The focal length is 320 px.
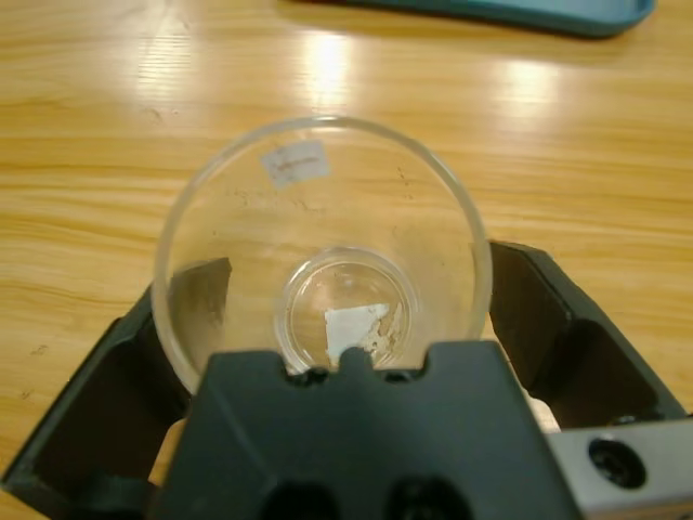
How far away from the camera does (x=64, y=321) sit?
0.15 meters

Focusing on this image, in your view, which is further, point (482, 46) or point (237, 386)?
point (482, 46)

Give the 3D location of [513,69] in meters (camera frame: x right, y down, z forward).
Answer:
(0.087, -0.115, 0.173)

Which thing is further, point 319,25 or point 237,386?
point 319,25

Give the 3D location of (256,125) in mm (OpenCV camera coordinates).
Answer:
(-53, -85, 175)

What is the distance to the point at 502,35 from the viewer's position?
180 mm

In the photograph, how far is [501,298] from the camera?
104mm

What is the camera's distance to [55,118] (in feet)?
0.62

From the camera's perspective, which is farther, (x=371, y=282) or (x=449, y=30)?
(x=449, y=30)

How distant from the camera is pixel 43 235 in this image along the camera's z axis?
16.7 cm

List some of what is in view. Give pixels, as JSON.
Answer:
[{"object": "clear tumbler", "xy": [323, 255]}]

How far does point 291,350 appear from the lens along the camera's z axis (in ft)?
0.45

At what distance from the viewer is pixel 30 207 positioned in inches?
6.79

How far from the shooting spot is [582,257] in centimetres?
14.4

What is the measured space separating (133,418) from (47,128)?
21.3cm

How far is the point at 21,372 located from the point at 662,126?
0.34 m

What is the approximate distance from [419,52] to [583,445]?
203mm

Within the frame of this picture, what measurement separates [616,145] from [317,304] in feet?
0.55
